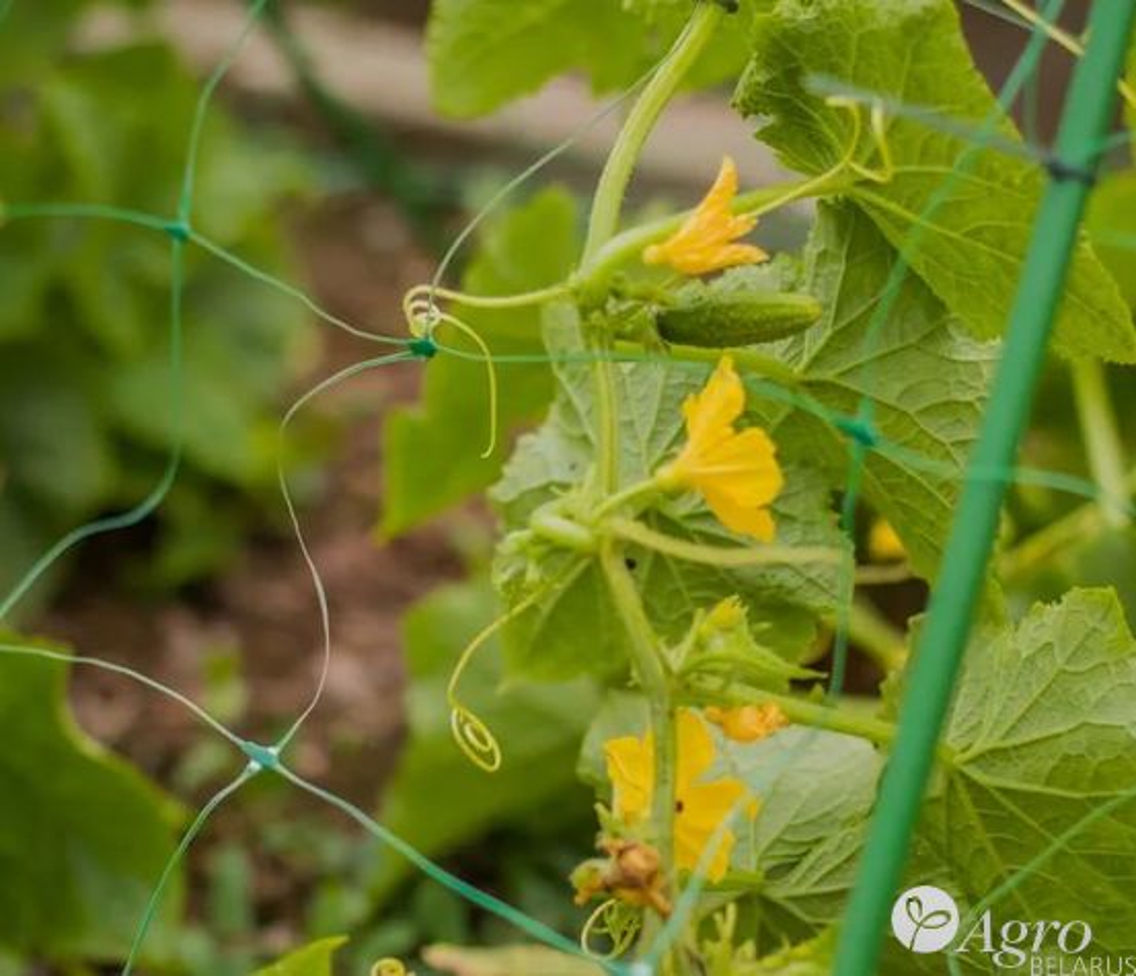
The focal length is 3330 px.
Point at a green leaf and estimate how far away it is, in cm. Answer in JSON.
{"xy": [662, 578], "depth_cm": 111.5}
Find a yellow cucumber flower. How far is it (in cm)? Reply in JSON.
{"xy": [726, 459], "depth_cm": 95.2}
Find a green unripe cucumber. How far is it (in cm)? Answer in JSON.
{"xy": [736, 319], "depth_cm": 100.0}
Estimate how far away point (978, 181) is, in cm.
101.0
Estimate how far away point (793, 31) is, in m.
1.012
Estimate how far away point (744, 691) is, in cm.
98.1
